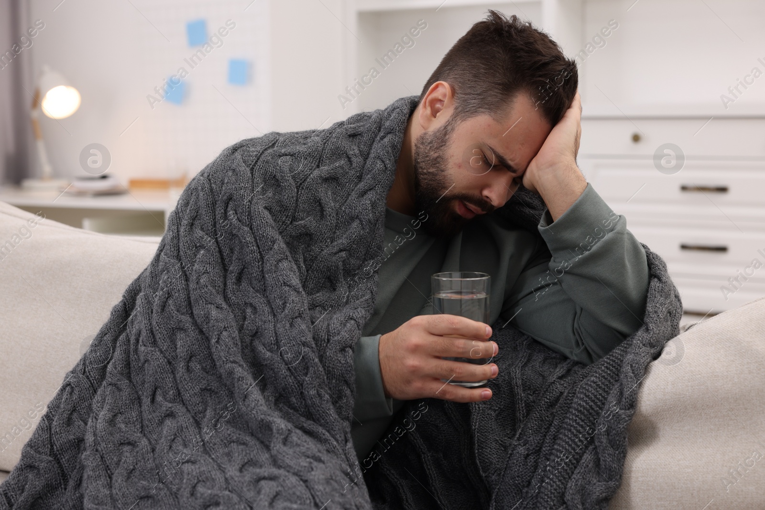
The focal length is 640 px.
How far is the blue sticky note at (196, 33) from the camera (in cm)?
298.0
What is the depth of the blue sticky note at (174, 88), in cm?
308.2
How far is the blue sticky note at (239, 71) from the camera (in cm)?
293.0
